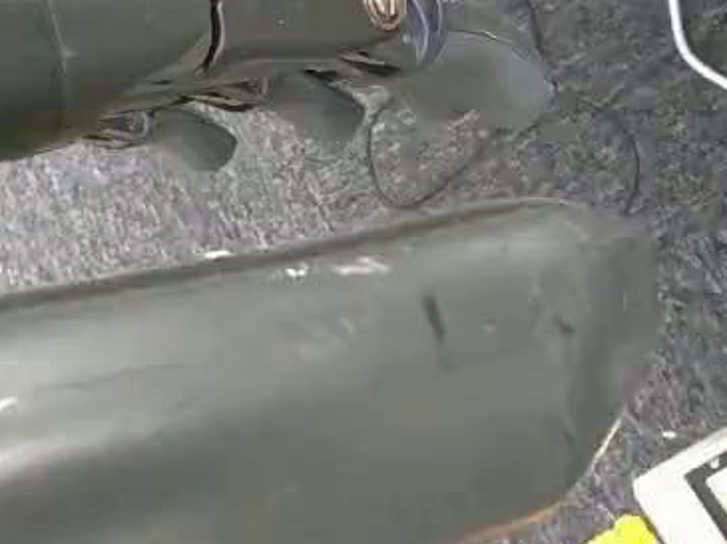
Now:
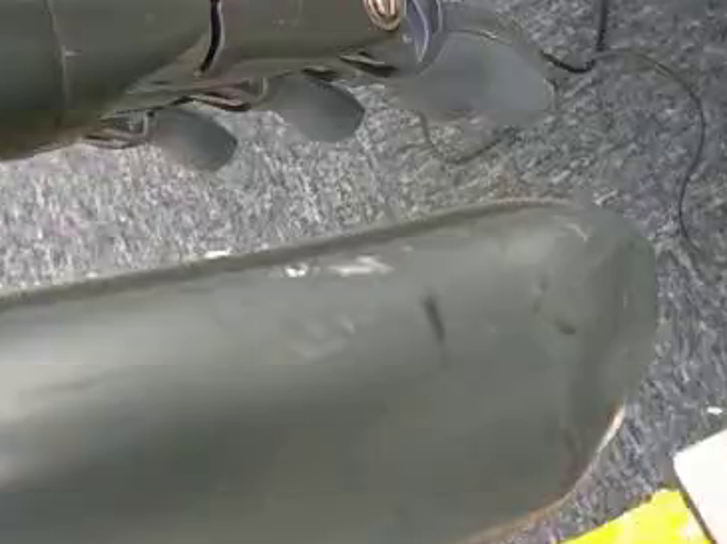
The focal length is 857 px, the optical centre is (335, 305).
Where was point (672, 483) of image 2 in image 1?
[633, 508]
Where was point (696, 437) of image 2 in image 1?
[653, 462]
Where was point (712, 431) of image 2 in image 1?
[667, 455]
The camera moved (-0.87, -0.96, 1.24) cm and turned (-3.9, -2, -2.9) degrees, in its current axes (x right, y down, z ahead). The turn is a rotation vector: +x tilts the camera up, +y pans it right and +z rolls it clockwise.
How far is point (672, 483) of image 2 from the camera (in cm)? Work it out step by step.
Same point in image 1: (633, 508)
Lens distortion: small
With the camera's turn undone = (633, 508) rotated by (3.9, 2, 2.9) degrees = (653, 465)
Disparity in x = 653 − 672 = -19 px
Pixels from centre = 653 − 335 = 318 px
Depth = (focal length × move right − pixels from centre × move ahead) ÷ disparity = (857 × (-0.87) − 318 × 1.24) ÷ (-19) = (-745.59 − 394.32) ÷ (-19) = -1139.91 ÷ (-19) = 60.0 cm
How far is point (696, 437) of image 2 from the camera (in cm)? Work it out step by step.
Same point in image 1: (653, 462)
Lens distortion: small
With the camera's turn undone = (653, 462) rotated by (3.9, 2, 2.9) degrees = (677, 421)
Disparity in x = 677 − 696 = -19 px
Pixels from centre = 677 − 335 = 342 px
Depth = (focal length × move right − pixels from centre × move ahead) ÷ disparity = (857 × (-0.87) − 342 × 1.24) ÷ (-19) = (-745.59 − 424.08) ÷ (-19) = -1169.67 ÷ (-19) = 61.6 cm
